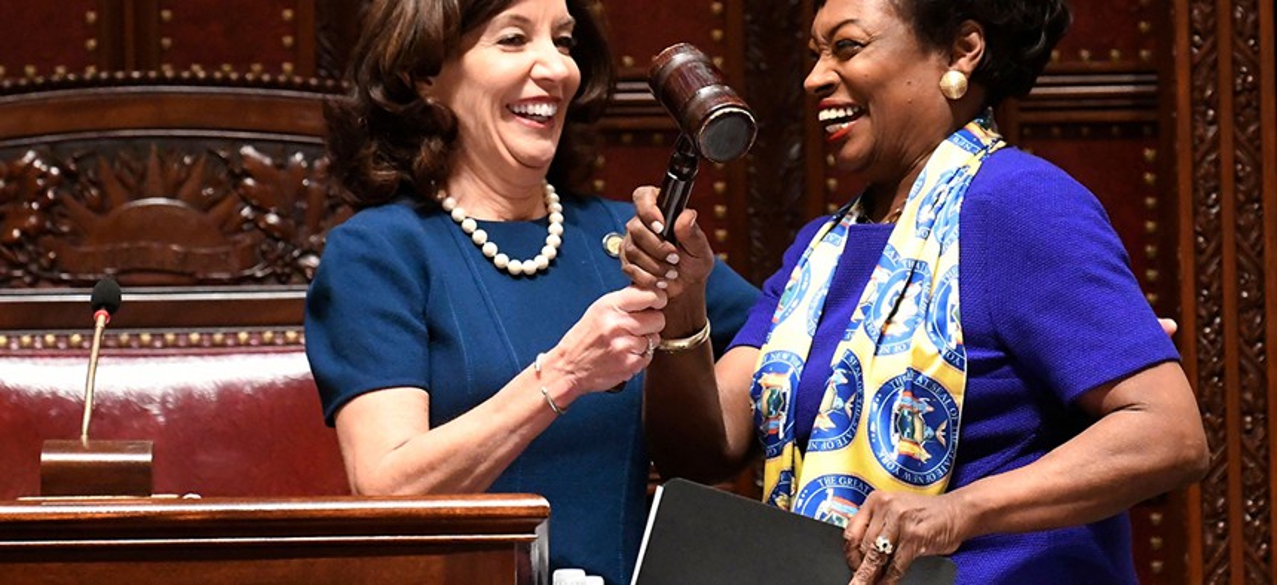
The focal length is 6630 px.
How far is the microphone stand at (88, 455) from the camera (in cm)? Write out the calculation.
Edge pixels: (107, 276), (107, 497)
Real size across the line of sight ≈ 21.7 cm
Size in pixels = 497 - 276 = 221 px
Depth = focal length × real size / size in pixels = 6630 × 21.7 / 221 = 651.0 cm
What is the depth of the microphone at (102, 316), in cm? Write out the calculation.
Edge pixels: (100, 279), (87, 445)
Real size across the line of sight ≈ 17.1 cm
Size in pixels = √((100 - 87)² + (445 - 279)²) = 167 px
Depth = focal length × real size / size in pixels = 6630 × 17.1 / 167 = 678.9 cm
